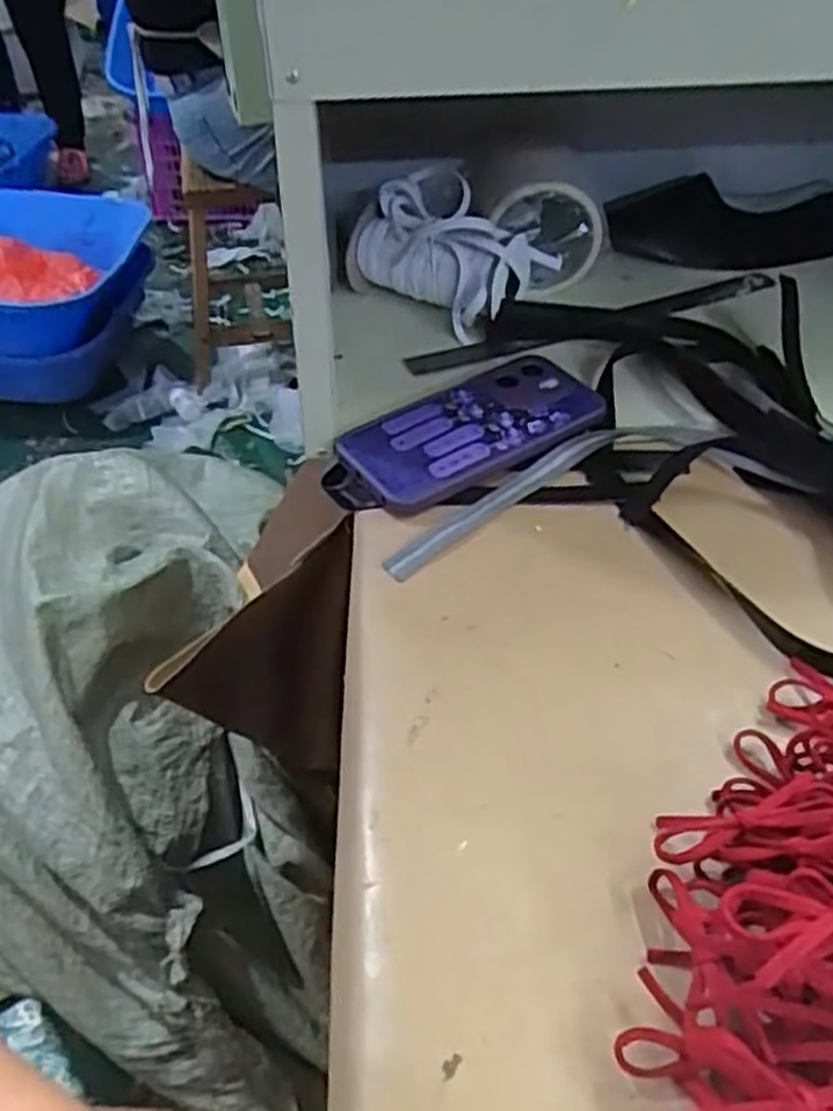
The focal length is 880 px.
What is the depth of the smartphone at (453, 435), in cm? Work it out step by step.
Edges: (350, 506), (601, 397)
Physical span across the view ~ 17.6 cm
Apparent span = sqrt((601 - 350)**2 + (506 - 397)**2) = 274 px
Distance = focal length * physical span / apparent span = 880 * 17.6 / 274 = 56.5 cm
